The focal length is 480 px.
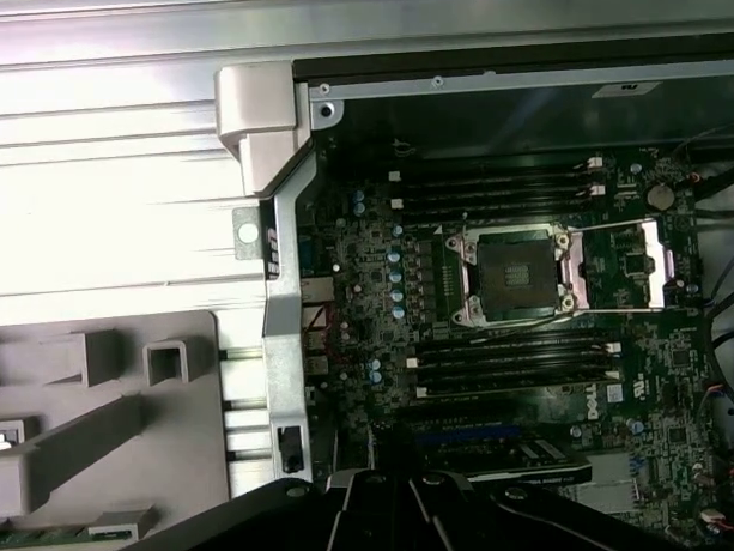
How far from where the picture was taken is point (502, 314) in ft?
1.165

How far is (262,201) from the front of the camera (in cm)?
22.0

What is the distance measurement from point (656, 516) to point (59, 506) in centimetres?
45.6

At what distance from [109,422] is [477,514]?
11.72 inches

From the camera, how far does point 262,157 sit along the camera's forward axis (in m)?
0.207

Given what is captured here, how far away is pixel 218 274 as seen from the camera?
0.369m

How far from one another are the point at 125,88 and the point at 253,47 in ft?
0.349

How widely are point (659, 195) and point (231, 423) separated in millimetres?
369

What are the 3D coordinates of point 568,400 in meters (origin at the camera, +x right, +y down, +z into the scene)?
(0.151, 0.094, 0.357)

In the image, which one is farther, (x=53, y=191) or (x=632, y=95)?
(x=53, y=191)

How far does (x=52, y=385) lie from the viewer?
35.5 centimetres

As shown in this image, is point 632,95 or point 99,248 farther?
point 99,248

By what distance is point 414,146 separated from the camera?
1.054 ft

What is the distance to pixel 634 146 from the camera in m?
0.363

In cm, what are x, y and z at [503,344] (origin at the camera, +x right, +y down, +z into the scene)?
(10.2, 5.1, 35.4)

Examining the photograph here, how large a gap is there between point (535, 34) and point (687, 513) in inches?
15.27

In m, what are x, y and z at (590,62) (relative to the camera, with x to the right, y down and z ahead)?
(0.099, -0.094, 0.211)

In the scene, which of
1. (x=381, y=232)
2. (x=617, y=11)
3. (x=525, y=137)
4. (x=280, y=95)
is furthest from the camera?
(x=617, y=11)

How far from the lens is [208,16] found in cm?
37.3

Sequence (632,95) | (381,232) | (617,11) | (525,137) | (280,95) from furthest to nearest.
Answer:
(617,11), (381,232), (525,137), (632,95), (280,95)

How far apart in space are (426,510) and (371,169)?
0.912 ft

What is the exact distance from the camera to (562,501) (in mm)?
103

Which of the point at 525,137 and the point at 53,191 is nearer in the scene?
the point at 525,137
